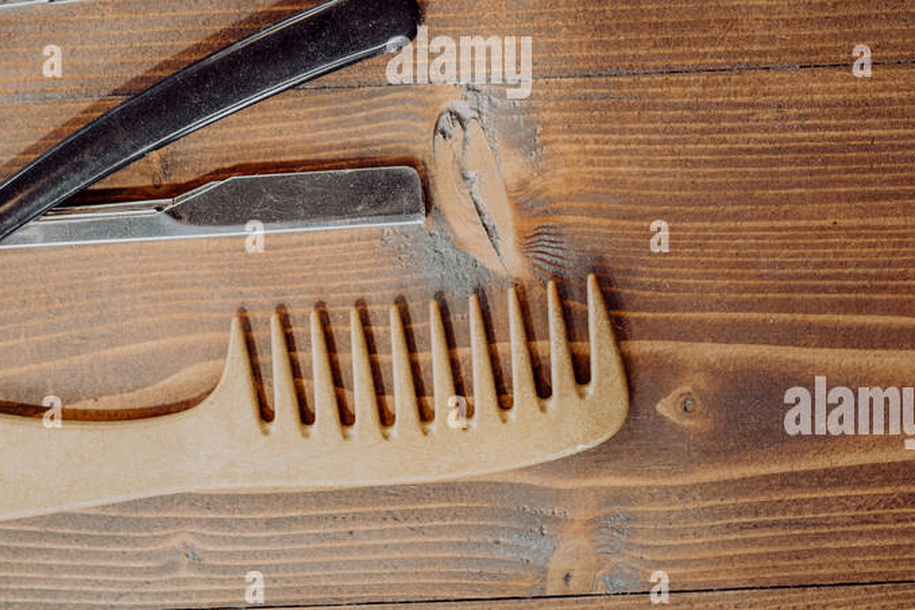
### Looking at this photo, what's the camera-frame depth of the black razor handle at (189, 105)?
Somewhere near 41.5 centimeters.

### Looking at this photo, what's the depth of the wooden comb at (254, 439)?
Somewhere near 42.4 centimeters.

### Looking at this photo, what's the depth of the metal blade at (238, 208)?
Somewhere near 42.2 centimeters.

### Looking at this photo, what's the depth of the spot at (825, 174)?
Somewhere near 43.2 centimeters.

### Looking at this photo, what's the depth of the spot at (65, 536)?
Somewhere near 43.2 centimeters.

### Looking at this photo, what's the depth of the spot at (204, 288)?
Somewhere near 43.1 centimeters.

